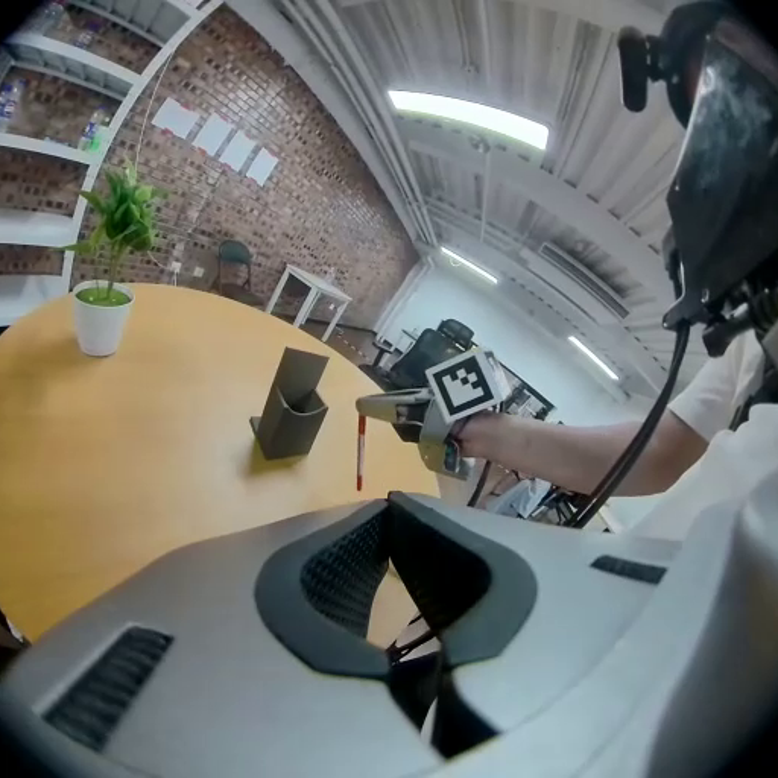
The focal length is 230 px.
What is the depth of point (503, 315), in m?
4.25
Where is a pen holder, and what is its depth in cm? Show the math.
Pixel: (298, 392)
Edges: (269, 457), (315, 356)
Size in pixels = √((315 − 269)² + (457 − 356)²) = 111 px
Physical size ≈ 17.2 cm
Depth = focal length × physical size / size in pixels = 230 × 17.2 / 111 = 35.6 cm
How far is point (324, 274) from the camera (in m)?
3.10
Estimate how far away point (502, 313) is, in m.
4.26
